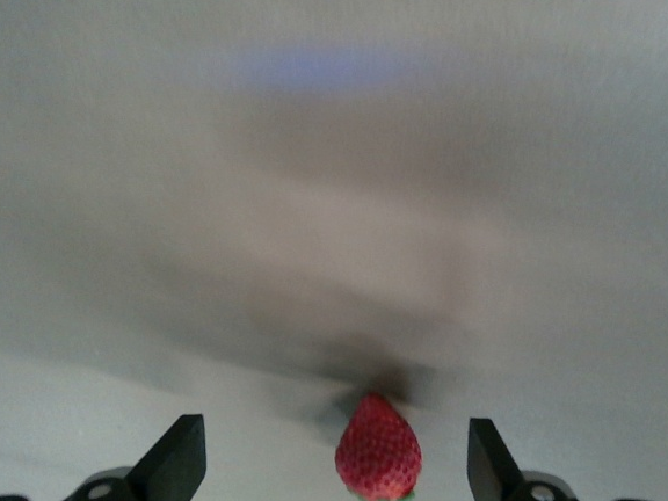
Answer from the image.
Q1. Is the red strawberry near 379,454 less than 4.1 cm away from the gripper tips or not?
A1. Yes.

